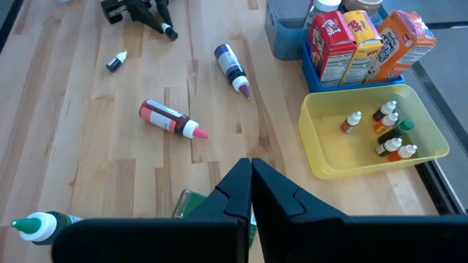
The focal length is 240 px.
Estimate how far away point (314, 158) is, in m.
0.349
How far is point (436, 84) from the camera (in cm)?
162.3
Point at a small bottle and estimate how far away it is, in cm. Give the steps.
Pixel: (158, 114)
Edge pixels: (140, 106), (208, 137)
Size in pixels = √((208 - 140)² + (137 - 106)²) = 75 px
True size ≈ 11.9 cm
Depth = focal length × true size / size in pixels = 240 × 11.9 / 75 = 38.1 cm
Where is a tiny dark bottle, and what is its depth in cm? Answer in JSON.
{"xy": [114, 63], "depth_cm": 44.3}
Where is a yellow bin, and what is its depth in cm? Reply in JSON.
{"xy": [341, 155], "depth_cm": 38.7}
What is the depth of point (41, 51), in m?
0.466
